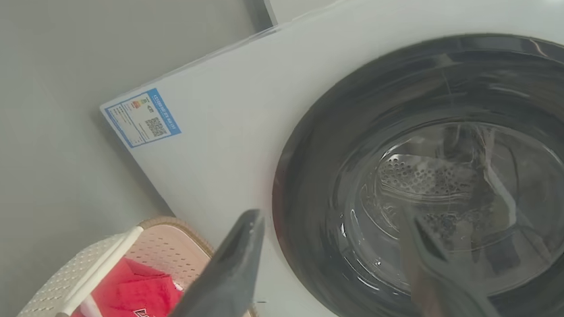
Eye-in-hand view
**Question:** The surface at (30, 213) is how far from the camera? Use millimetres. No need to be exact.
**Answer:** 463

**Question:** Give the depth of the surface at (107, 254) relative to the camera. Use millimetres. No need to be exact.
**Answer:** 372

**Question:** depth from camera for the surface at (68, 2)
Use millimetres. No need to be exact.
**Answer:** 595

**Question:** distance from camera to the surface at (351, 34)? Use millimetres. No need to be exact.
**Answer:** 364

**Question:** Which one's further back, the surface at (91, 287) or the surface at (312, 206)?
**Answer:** surface at (312, 206)

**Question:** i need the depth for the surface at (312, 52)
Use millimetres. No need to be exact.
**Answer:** 390

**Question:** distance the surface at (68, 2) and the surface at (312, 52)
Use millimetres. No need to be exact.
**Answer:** 442

